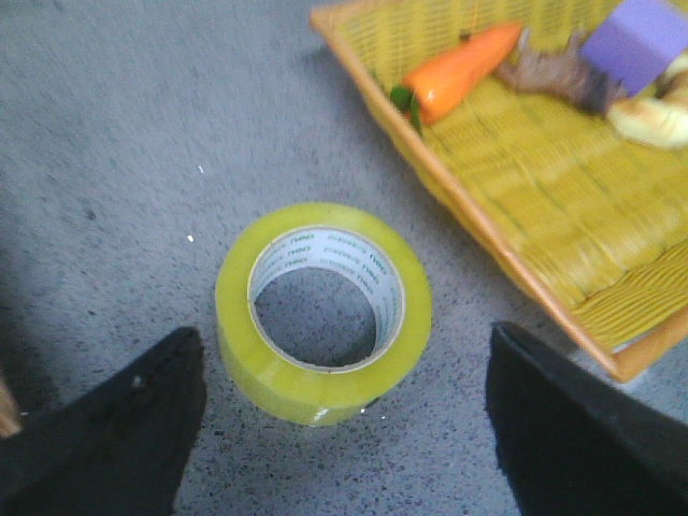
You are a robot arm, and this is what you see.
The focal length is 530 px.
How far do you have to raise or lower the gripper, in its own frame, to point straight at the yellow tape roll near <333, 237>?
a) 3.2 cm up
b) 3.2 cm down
b
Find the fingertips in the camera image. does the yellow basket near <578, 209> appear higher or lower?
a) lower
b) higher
b
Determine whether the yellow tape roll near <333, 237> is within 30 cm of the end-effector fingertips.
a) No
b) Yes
b
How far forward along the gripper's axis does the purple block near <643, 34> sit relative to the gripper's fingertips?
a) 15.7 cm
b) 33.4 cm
b
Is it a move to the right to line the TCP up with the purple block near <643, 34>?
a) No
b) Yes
b
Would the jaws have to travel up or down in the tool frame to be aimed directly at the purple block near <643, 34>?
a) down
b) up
b
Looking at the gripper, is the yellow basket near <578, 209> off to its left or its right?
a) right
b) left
a
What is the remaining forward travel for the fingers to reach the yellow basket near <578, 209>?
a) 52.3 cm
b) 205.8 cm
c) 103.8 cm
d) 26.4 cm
d
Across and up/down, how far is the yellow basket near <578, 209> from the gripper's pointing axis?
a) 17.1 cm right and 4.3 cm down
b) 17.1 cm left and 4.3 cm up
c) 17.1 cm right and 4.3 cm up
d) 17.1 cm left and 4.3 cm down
a
